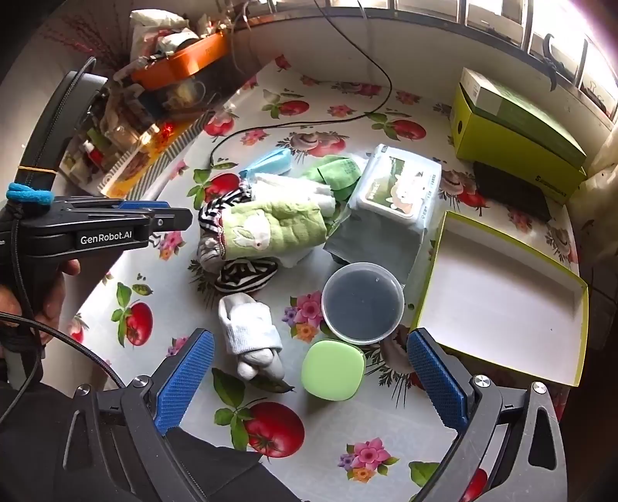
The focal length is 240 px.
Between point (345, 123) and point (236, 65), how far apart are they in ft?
1.257

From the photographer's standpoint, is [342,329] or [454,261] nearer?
[342,329]

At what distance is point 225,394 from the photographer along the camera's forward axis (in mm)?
228

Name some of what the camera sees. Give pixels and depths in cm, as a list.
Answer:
- wipes pack (398, 189): 22.5 cm
- green rabbit towel (270, 228): 23.3 cm
- striped garment (243, 278): 25.4 cm
- rolled white sock (251, 332): 21.4 cm
- lidded round tub (363, 303): 19.3 cm
- green case (334, 369): 17.1 cm

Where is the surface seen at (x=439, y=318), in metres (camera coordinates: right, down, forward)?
(0.143, 0.061, 0.225)

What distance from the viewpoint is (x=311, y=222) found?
0.786ft

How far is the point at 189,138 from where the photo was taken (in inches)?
17.96

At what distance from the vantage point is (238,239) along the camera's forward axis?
0.220 metres

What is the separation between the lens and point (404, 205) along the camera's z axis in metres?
0.216

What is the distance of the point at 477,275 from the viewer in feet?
0.772

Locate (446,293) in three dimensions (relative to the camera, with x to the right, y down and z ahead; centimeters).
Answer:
(15.6, 3.5, 23.5)

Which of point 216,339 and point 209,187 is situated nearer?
point 216,339

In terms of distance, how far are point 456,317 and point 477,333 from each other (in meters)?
0.033

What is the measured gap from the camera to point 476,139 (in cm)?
27.1

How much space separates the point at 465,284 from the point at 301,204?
0.688 feet

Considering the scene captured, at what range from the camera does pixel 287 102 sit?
1.470ft

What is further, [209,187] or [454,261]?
[209,187]

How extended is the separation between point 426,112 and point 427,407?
0.529 meters
